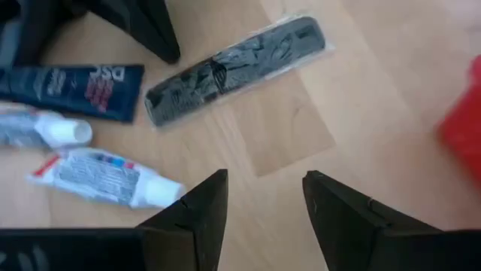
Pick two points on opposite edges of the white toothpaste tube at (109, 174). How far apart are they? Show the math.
True span ≈ 2.7 cm
Edge pixels: (101, 201), (116, 155)
Span in pixels = √((116 - 101)² + (201 - 155)²) = 48 px
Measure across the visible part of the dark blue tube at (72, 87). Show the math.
True span ≈ 3.2 cm
Edge pixels: (72, 66), (72, 111)
Span in pixels = 111 - 66 = 45 px
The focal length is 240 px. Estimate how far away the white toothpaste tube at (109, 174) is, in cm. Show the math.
Distance from the camera = focal length · true span / span in pixels = 240 · 2.7 / 48 = 13.5 cm
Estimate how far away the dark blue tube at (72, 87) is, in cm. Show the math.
Distance from the camera = focal length · true span / span in pixels = 240 · 3.2 / 45 = 17.1 cm
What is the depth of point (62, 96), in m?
0.167
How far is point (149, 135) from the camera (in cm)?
16.2
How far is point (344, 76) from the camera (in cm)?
14.4
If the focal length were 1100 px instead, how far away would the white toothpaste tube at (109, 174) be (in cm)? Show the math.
Distance from the camera = focal length · true span / span in pixels = 1100 · 2.7 / 48 = 61.9 cm
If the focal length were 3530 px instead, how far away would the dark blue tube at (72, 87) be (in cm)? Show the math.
Distance from the camera = focal length · true span / span in pixels = 3530 · 3.2 / 45 = 251.0 cm
